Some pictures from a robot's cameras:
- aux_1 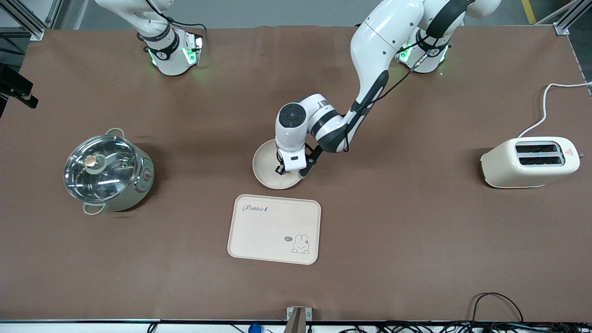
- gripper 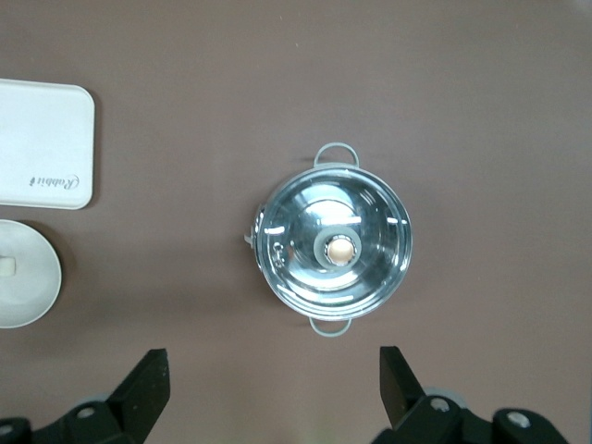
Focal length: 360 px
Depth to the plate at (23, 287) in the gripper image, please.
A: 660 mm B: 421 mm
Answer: A
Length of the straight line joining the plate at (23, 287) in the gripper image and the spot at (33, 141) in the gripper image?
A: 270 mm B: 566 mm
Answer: A
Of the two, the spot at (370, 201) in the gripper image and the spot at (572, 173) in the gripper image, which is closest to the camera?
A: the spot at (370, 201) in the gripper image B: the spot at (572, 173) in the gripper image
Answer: A
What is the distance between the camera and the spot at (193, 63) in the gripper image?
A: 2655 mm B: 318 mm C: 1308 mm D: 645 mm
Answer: D
